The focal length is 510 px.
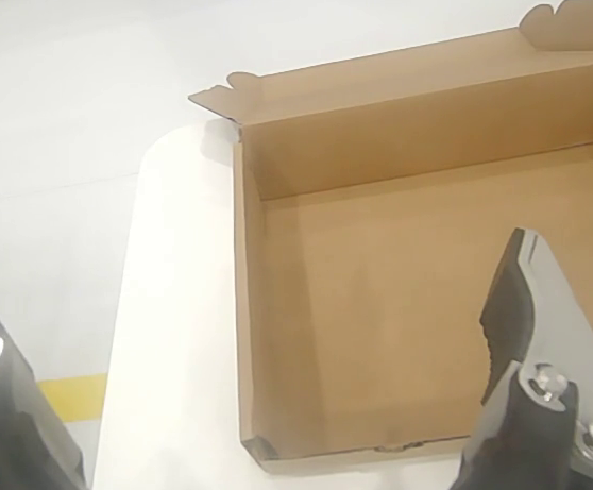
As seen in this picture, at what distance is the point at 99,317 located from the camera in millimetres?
1270

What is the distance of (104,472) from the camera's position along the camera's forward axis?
1.031 feet

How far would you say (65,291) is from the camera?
1.328 m

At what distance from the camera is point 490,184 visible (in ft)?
1.296

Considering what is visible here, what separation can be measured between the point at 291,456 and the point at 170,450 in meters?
0.078

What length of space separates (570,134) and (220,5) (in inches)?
76.22

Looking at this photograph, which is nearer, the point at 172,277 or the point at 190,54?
the point at 172,277

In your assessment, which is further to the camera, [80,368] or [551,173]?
[80,368]

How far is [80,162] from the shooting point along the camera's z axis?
1607 millimetres

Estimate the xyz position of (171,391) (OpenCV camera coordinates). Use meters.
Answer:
(-0.083, 0.098, 0.339)

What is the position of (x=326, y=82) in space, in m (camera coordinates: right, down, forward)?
(0.035, -0.186, 0.574)

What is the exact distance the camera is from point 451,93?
14.65 inches

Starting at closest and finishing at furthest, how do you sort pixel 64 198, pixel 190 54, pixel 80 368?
pixel 80 368
pixel 64 198
pixel 190 54

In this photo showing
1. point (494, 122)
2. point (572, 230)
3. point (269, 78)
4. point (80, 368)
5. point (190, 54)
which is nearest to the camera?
point (572, 230)

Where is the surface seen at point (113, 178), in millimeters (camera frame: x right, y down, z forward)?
(-573, -208, 1545)

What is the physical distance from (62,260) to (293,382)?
4.099 feet

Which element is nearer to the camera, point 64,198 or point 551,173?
point 551,173

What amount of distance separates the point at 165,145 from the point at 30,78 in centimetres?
185.0

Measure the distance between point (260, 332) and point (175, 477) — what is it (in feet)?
0.334

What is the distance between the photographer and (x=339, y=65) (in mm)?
596

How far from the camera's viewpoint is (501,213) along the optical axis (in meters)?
0.379

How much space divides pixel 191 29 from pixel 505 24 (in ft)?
3.792

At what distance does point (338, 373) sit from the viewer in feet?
1.066
